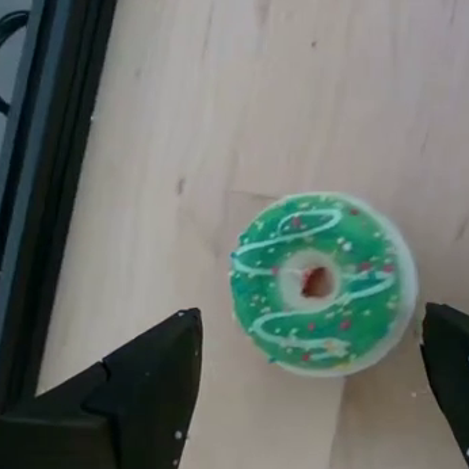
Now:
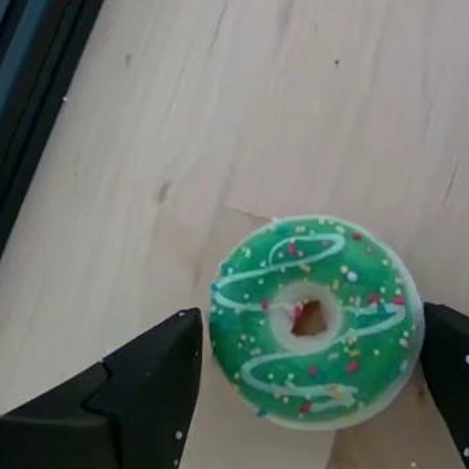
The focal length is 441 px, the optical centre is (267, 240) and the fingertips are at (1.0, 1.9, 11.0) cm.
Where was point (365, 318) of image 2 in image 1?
[358, 283]
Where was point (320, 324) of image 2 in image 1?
[327, 286]
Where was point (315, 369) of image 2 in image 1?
[314, 325]
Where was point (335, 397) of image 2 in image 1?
[330, 350]
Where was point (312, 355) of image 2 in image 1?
[313, 314]
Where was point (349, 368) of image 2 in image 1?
[342, 325]
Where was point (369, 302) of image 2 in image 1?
[361, 270]
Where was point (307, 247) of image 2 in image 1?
[309, 221]
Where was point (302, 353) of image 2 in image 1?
[305, 311]
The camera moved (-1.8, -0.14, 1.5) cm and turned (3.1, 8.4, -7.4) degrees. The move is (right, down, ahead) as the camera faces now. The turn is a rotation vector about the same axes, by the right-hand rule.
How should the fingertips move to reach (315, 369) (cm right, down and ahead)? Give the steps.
In image 1: (314, 325)
Lens distortion: small
With the camera's turn undone = (314, 325) rotated by (-3.1, -8.4, 7.4) degrees = (237, 351)
Parallax in x = 237 − 315 = -78 px
Pixels from centre = 237 − 267 = -30 px
Depth = (focal length × move right − pixels from centre × move ahead) ÷ parallax = (441 × (-1.8) − (-30) × 1.5) ÷ (-78) = (-793.8 − (-45)) ÷ (-78) = -748.8 ÷ (-78) = 9.6 cm
Right of the camera = (x − centre x) × depth ÷ focal length = (315 − 267) × 9.6 ÷ 441 = 1.0 cm
Down from the camera = (y − centre y) × depth ÷ focal length = (369 − 240) × 9.6 ÷ 441 = 2.8 cm
From the fingertips = (right, down, depth) − fingertips = (1.0, 2.8, 9.6) − (1.0, 1.9, 11.0) = (0.0, 0.9, -1.4) cm
Between the fingers? yes
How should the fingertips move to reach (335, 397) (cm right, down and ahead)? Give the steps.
In image 1: (330, 350)
Lens distortion: small
With the camera's turn undone = (330, 350) rotated by (-3.1, -8.4, 7.4) degrees = (249, 378)
Parallax in x = 249 − 335 = -86 px
Pixels from centre = 249 − 267 = -18 px
Depth = (focal length × move right − pixels from centre × move ahead) ÷ parallax = (441 × (-1.8) − (-18) × 1.5) ÷ (-86) = (-793.8 − (-27)) ÷ (-86) = -766.8 ÷ (-86) = 8.9 cm
Right of the camera = (x − centre x) × depth ÷ focal length = (335 − 267) × 8.9 ÷ 441 = 1.4 cm
Down from the camera = (y − centre y) × depth ÷ focal length = (397 − 240) × 8.9 ÷ 441 = 3.2 cm
From the fingertips = (right, down, depth) − fingertips = (1.4, 3.2, 8.9) − (1.0, 1.9, 11.0) = (0.4, 1.3, -2.1) cm
Between the fingers? yes
